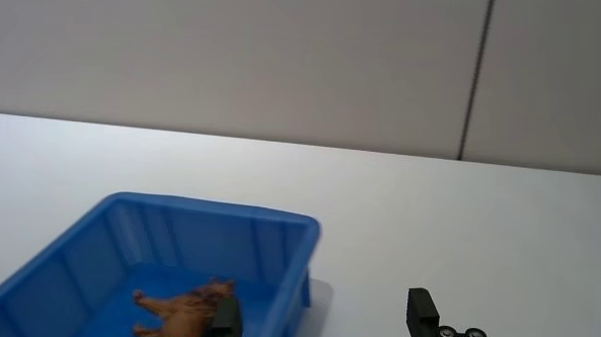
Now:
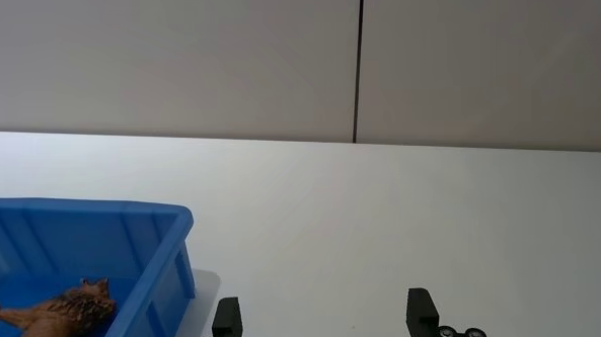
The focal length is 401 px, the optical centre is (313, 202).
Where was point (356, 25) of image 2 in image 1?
[480, 41]
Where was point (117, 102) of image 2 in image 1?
[230, 106]
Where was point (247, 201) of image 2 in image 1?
[356, 213]
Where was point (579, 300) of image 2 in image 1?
out of view
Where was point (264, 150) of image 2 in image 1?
[369, 161]
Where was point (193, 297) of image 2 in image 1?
[309, 306]
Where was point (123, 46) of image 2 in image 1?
[243, 53]
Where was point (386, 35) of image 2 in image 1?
[512, 52]
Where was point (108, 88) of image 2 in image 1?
[224, 92]
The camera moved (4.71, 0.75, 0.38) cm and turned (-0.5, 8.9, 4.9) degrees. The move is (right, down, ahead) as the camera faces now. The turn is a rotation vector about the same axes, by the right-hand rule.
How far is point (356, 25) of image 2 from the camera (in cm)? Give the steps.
Match in image 1: (480, 41)
Lens distortion: small
Without the rotation = (480, 41) rotated by (0.5, -8.9, -4.9) degrees = (398, 34)
Disparity in x = 398 - 356 = 42 px
Pixels from centre = 398 - 313 = 85 px
Depth = (focal length * move right - pixels from centre * move ahead) / disparity = (401 * 4.71 - 85 * 0.38) / 42 = (1888.71 - 32.3) / 42 = 1856.41 / 42 = 44.2 cm
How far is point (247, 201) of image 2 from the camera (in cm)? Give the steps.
Match in image 1: (356, 213)
Lens distortion: small
Without the rotation = (356, 213) rotated by (0.5, -8.9, -4.9) degrees = (294, 208)
Disparity in x = 294 - 247 = 47 px
Pixels from centre = 294 - 313 = -19 px
Depth = (focal length * move right - pixels from centre * move ahead) / disparity = (401 * 4.71 - (-19) * 0.38) / 47 = (1888.71 - (-7.22)) / 47 = 1895.93 / 47 = 40.3 cm
